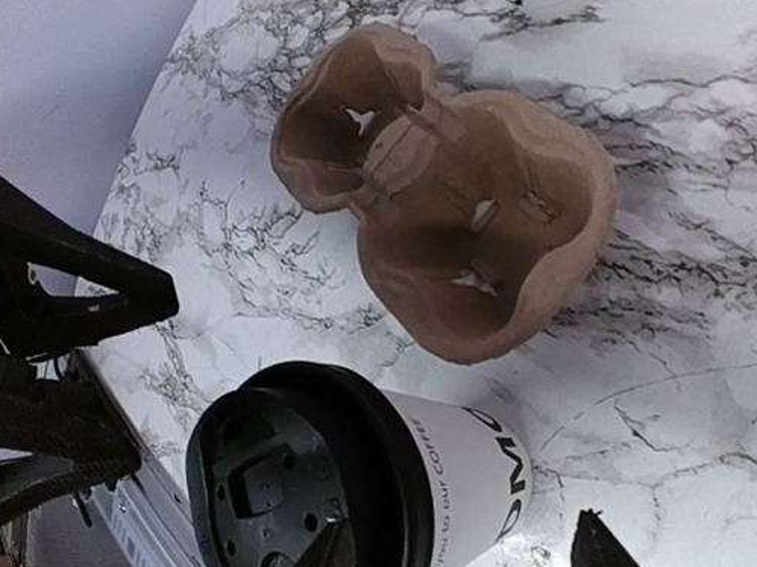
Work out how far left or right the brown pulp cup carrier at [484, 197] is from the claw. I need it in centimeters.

right 1.3 centimeters

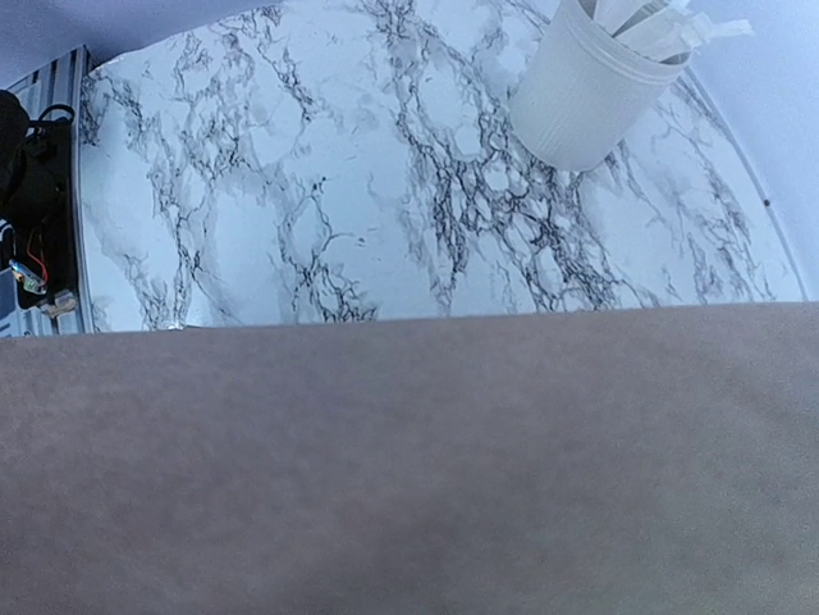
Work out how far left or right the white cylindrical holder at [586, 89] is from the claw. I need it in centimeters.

right 13.6 centimeters

